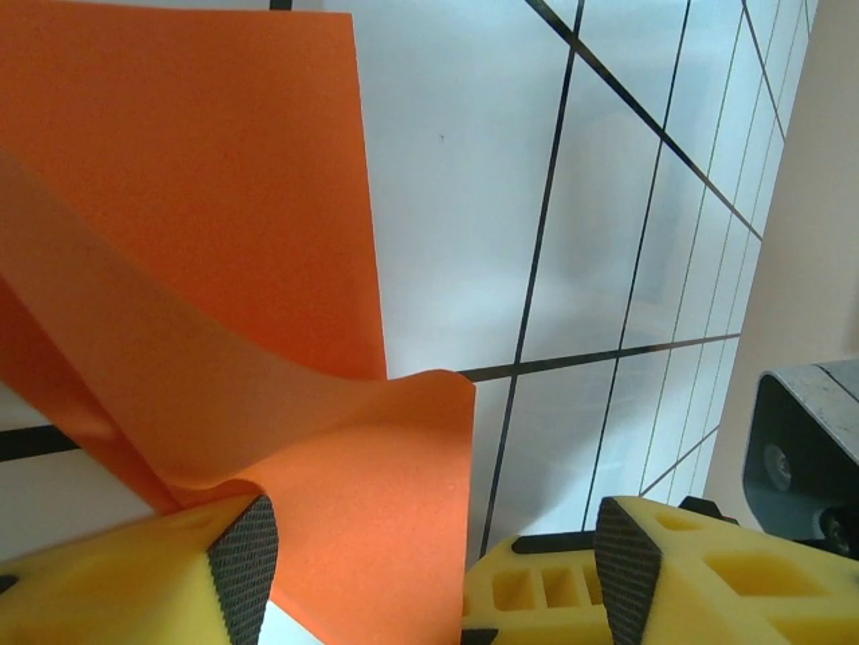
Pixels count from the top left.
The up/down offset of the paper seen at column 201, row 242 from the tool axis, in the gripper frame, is 48 millimeters up.
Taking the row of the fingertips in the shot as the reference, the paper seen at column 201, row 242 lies above it.
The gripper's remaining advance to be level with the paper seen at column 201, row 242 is 8 millimeters.
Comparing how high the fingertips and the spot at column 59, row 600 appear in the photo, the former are higher.
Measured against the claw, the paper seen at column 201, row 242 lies left.
